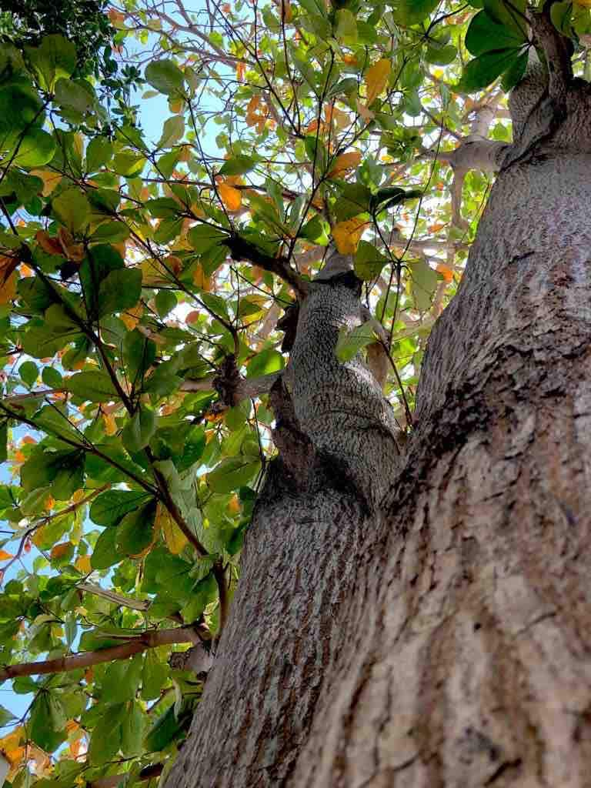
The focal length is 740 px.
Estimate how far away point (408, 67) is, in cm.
235.5
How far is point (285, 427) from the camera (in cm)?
153.6
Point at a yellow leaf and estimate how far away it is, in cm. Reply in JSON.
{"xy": [169, 530], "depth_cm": 157.3}
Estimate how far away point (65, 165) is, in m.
1.85
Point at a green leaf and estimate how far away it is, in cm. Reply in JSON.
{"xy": [486, 68], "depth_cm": 172.5}
